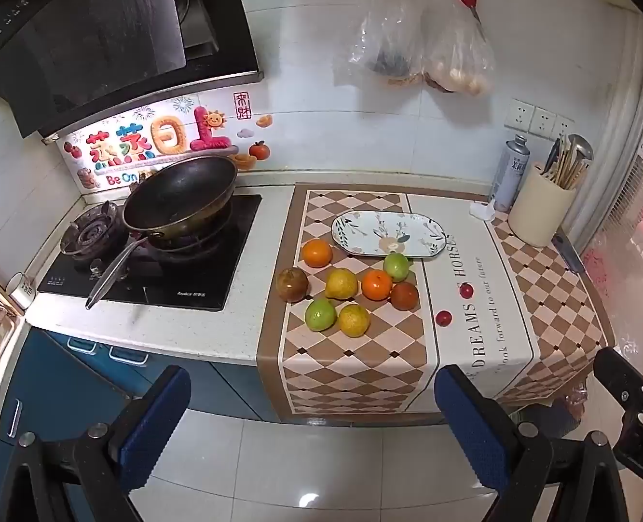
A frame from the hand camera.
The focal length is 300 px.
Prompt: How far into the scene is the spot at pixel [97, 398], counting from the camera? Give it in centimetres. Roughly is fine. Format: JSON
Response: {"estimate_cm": 85}

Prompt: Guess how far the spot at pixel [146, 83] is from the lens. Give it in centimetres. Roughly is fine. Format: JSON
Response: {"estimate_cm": 56}

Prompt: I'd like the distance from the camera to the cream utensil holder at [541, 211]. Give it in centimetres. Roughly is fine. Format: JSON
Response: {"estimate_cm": 63}

